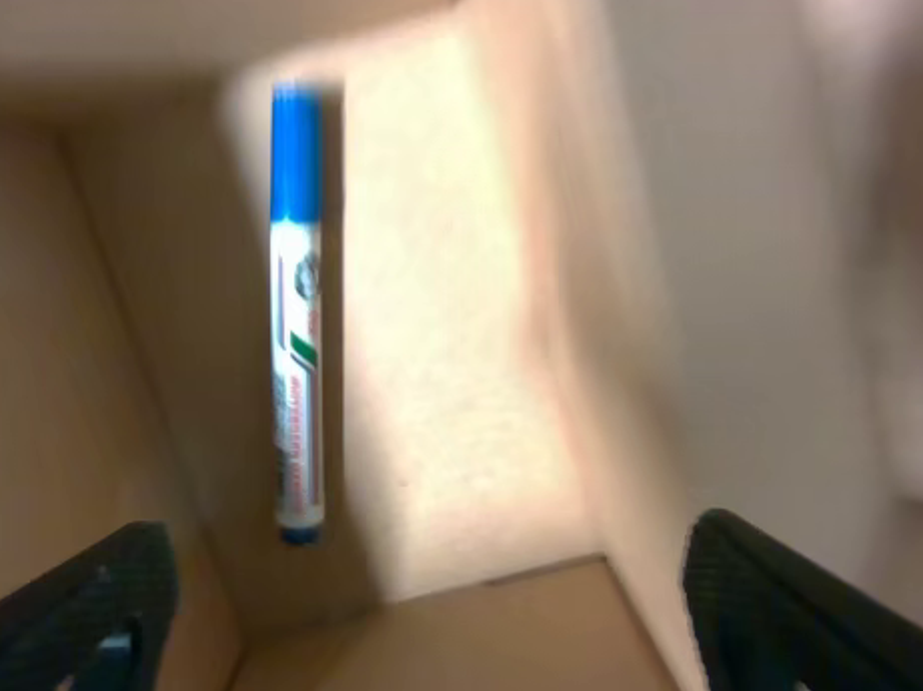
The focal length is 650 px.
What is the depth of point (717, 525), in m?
0.09
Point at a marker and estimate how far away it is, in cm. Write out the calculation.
Pixel: (295, 113)
Edges: (295, 85), (298, 543)
Size in pixels = sqrt((298 - 295)**2 + (543 - 85)**2) = 458 px
Physical size ~ 14.6 cm
Distance from the camera = focal length * physical size / size in pixels = 650 * 14.6 / 458 = 20.7 cm
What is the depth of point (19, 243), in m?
0.17
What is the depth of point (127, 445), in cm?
19.8
